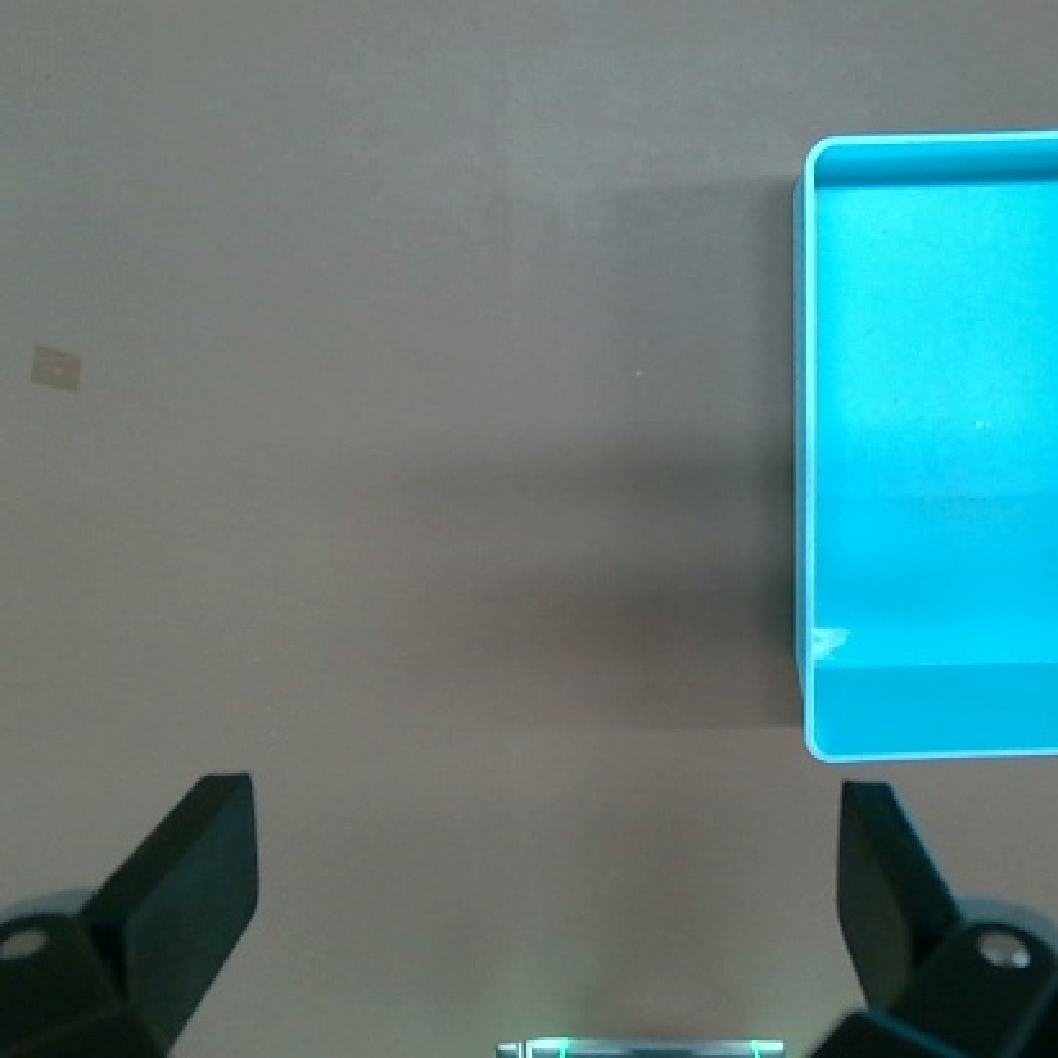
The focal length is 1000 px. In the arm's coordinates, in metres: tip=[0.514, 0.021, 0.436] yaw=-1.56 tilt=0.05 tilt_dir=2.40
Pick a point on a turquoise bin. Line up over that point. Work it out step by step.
Turquoise bin: pixel (1054, 139)
Where the gripper would land: (624, 432)
Offset right in the picture ≈ 0.207 m
Offset up in the picture ≈ 0.152 m
Picture right, in the arm's axes = (cos(yaw), sin(yaw)) = (cos(-1.56), sin(-1.56)) = (0.011, -1.000)
Picture up, in the arm's axes = (-sin(yaw), cos(yaw)) = (1.000, 0.011)
Move = offset right · picture right + offset up · picture up = 0.207 · (0.011, -1.000) + 0.152 · (1.000, 0.011) = (0.154, -0.205) m
New position = tip + move = (0.514, 0.021) + (0.154, -0.205) = (0.668, -0.184) m
Distance to move = √(0.154² + (-0.205)²) = 0.256 m
Already lined up (within 0.02 m)? 0.256 ≥ 0.02, so no
